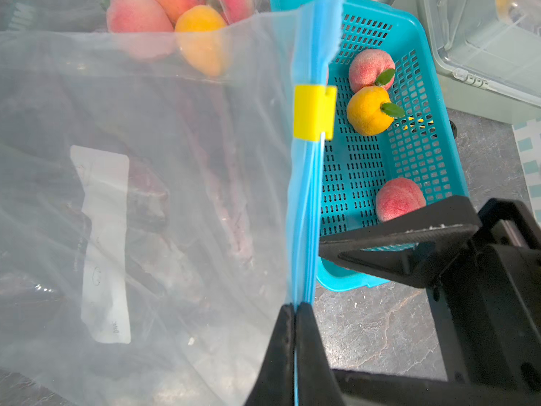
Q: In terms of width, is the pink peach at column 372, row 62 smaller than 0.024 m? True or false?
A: False
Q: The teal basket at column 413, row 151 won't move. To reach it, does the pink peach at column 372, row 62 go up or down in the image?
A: Down
